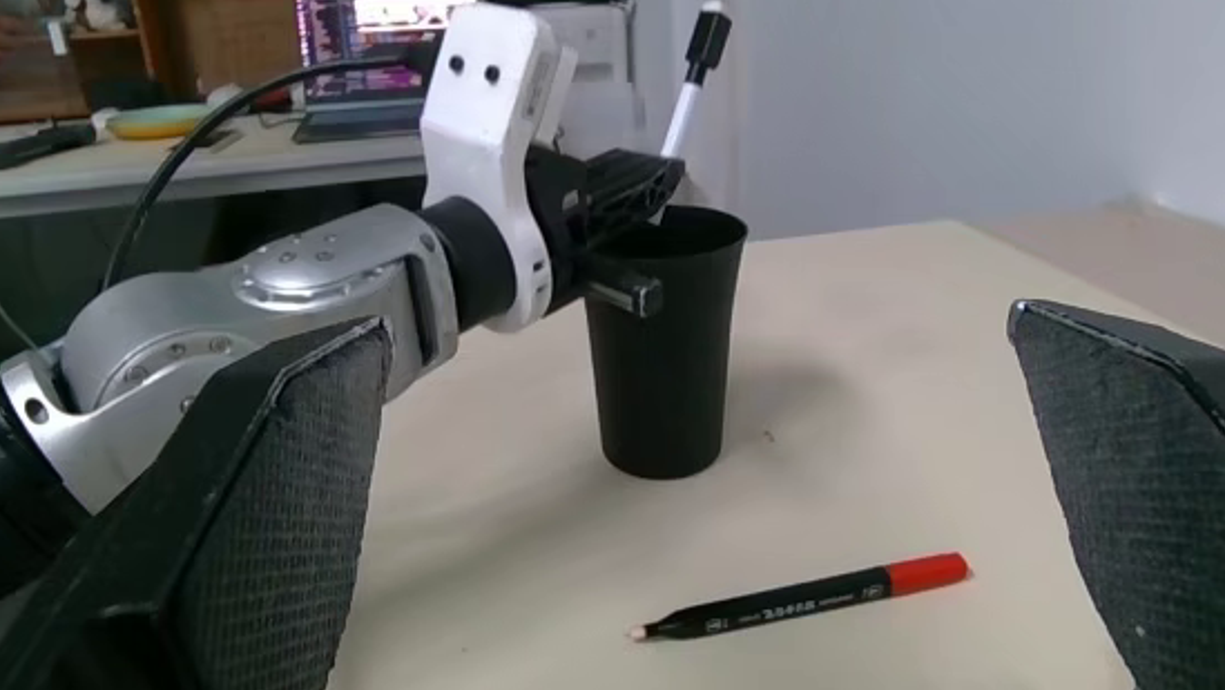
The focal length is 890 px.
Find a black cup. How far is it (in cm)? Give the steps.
Pixel: (659, 365)
Endpoints: (591, 333), (728, 349)
Size in the image = √((728 − 591)² + (349 − 333)²) = 138 px
Actual size ≈ 6.2 cm
Depth = focal length × actual size / size in the image = 890 × 6.2 / 138 = 40.0 cm
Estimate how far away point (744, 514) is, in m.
0.383
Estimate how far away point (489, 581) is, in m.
0.350
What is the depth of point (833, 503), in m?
0.386
